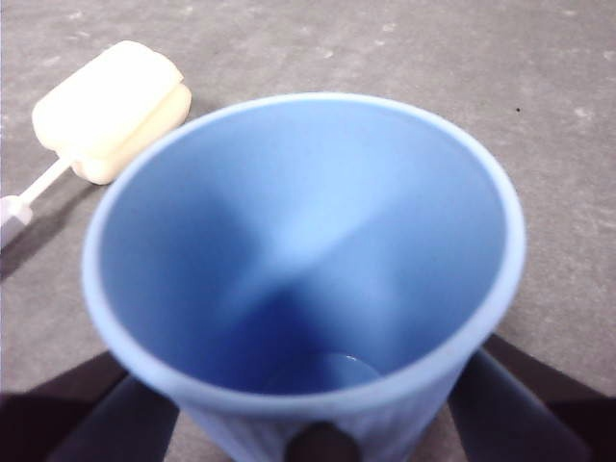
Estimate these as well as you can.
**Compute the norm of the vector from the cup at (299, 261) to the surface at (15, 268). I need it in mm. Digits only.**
154

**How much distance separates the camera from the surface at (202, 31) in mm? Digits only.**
351

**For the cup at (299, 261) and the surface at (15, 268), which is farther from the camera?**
surface at (15, 268)

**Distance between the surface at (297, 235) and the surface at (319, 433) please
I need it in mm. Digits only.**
72

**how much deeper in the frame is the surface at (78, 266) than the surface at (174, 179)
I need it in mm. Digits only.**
107

